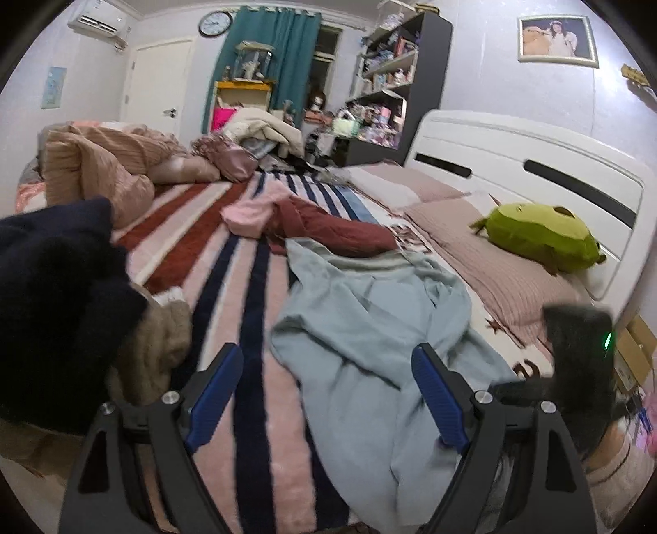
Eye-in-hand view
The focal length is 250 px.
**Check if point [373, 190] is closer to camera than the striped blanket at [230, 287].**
nope

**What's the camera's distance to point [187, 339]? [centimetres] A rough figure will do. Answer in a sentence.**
The z-distance from the camera to point [187, 339] is 24 cm.

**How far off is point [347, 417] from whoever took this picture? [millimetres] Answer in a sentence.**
The z-distance from the camera to point [347, 417] is 223 mm.

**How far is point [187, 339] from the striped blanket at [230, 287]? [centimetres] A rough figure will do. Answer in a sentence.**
The real-world distance between point [187, 339] and the striped blanket at [230, 287] is approximately 14 cm.

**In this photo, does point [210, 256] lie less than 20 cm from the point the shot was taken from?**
nope

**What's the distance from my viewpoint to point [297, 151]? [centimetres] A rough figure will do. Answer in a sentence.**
In camera coordinates, point [297, 151] has a depth of 182 cm.

